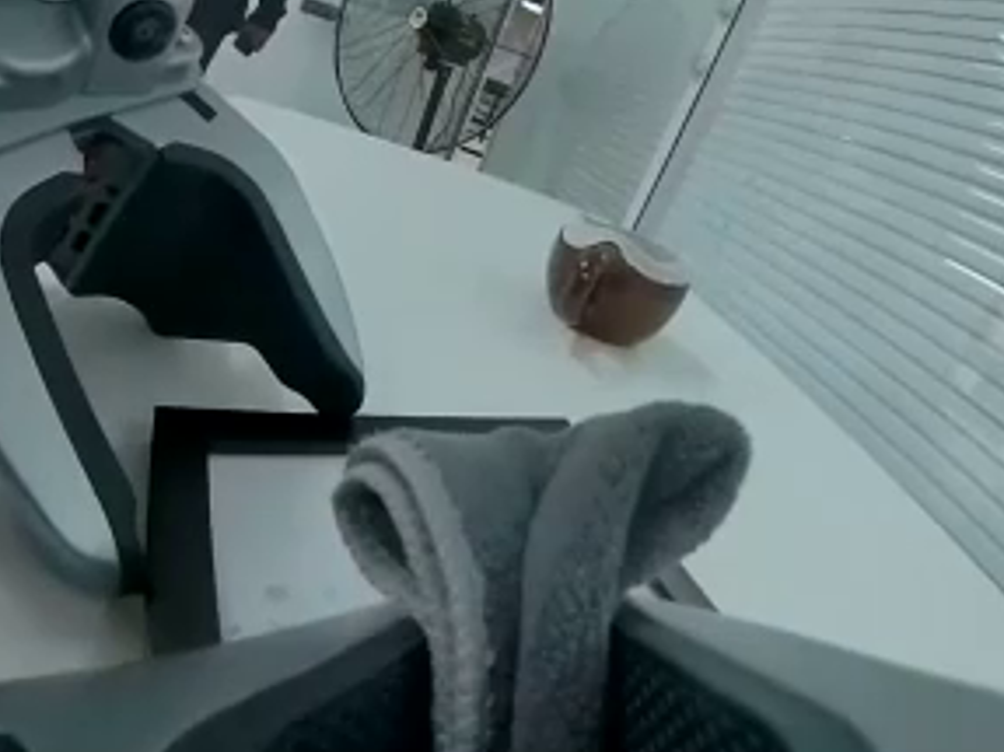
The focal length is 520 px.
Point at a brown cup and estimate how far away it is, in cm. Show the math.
Location: (610, 285)
Endpoints: (588, 333), (635, 239)
Size in the image = √((635 - 588)² + (333 - 239)²) = 105 px
True size ≈ 6.7 cm
Depth = focal length · true size / size in the image = 520 · 6.7 / 105 = 33.2 cm
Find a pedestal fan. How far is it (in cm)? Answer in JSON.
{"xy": [449, 5], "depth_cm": 132.8}
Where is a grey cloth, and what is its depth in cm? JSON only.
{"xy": [508, 540], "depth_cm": 8.7}
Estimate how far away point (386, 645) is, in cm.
7.6
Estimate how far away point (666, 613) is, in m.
0.086
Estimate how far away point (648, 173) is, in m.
0.788
